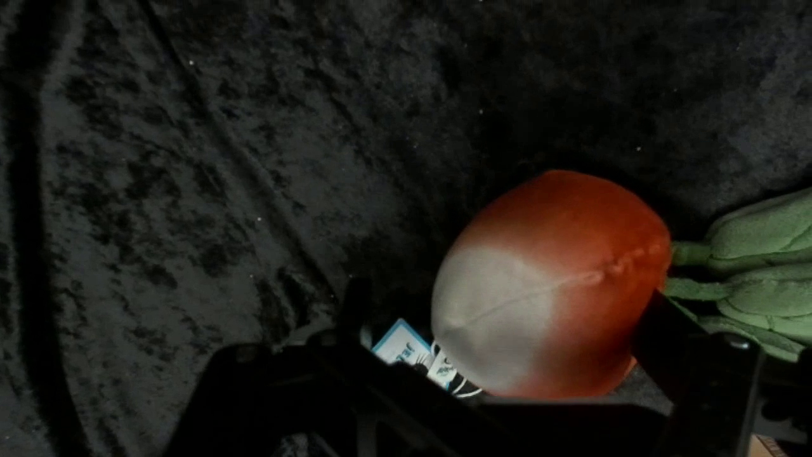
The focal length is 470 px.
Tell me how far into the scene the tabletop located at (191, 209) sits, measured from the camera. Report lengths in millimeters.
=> Depth: 186 mm.
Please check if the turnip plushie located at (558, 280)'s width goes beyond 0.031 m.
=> Yes.
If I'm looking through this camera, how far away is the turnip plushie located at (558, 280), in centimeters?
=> 13.2 cm or so.
